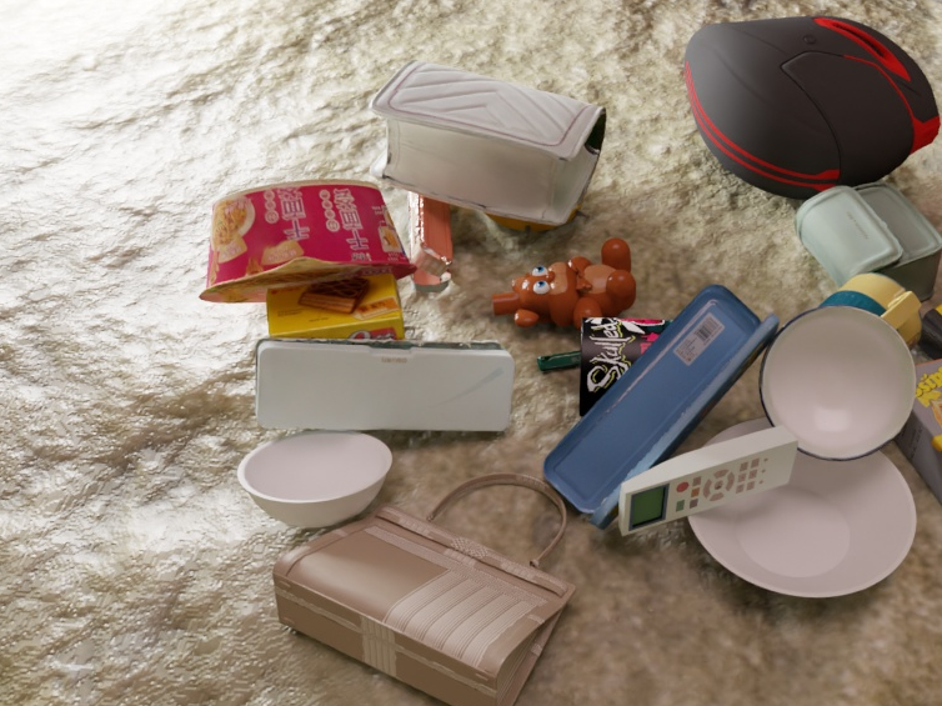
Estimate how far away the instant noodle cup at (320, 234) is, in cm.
96.1
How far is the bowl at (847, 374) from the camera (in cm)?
89.0
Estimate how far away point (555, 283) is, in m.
0.996
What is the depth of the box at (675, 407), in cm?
86.7
